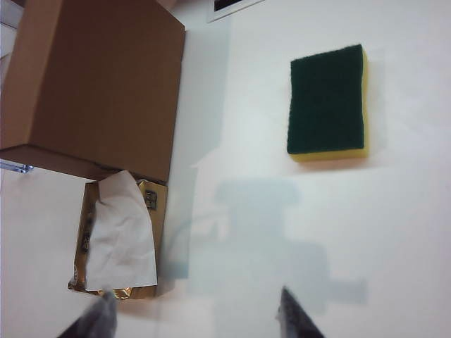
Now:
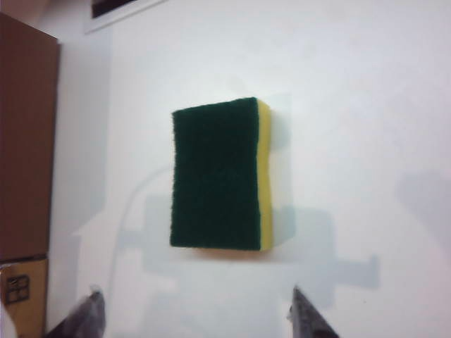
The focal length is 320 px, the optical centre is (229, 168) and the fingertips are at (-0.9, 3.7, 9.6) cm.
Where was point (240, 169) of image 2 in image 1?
[348, 95]
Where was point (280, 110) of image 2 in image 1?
[375, 61]
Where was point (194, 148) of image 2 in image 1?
[308, 84]
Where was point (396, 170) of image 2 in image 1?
out of view
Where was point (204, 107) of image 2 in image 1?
[317, 55]
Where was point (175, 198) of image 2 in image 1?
[291, 121]
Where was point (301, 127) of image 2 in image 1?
[393, 71]
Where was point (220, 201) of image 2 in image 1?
[329, 118]
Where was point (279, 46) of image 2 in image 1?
[375, 16]
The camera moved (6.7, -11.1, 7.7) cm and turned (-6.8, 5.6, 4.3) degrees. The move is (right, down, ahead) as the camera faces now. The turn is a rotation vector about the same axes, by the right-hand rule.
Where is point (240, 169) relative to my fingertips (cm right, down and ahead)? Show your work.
Match in image 1: (348, 95)
Lens distortion: small
Without the rotation = (348, 95) rotated by (6.8, -5.6, -4.3) degrees = (310, 49)
Disparity in y = 49 - 169 = -120 px
Pixels from centre = 49 - 168 = -119 px
Depth = (focal length * move down - pixels from centre * move ahead) / disparity = (320 * (-11.1) - (-119) * 7.7) / (-120) = (-3552 - (-916.3)) / (-120) = -2635.7 / (-120) = 22.0 cm
Right of the camera = (x - centre x) * depth / focal length = (240 - 229) * 22.0 / 320 = 0.8 cm
Down from the camera = (y - centre y) * depth / focal length = (169 - 168) * 22.0 / 320 = 0.1 cm
From the fingertips = (right, down, depth) - fingertips = (0.8, 0.1, 22.0) - (-0.9, 3.7, 9.6) = (1.7, -3.6, 12.4) cm
Between the fingers? no
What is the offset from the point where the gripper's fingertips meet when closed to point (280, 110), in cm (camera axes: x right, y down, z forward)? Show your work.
Match in image 1: (375, 61)
Lens distortion: small
Without the rotation = (375, 61) rotated by (6.8, -5.6, -4.3) degrees = (335, 12)
Disparity in y = 12 - 110 = -98 px
Pixels from centre = 12 - 168 = -156 px
Depth = (focal length * move down - pixels from centre * move ahead) / disparity = (320 * (-11.1) - (-156) * 7.7) / (-98) = (-3552 - (-1201.2)) / (-98) = -2350.8 / (-98) = 24.0 cm
Right of the camera = (x - centre x) * depth / focal length = (280 - 229) * 24.0 / 320 = 3.8 cm
Down from the camera = (y - centre y) * depth / focal length = (110 - 168) * 24.0 / 320 = -4.3 cm
From the fingertips = (right, down, depth) - fingertips = (3.8, -4.3, 24.0) - (-0.9, 3.7, 9.6) = (4.7, -8.0, 14.4) cm
Between the fingers? no
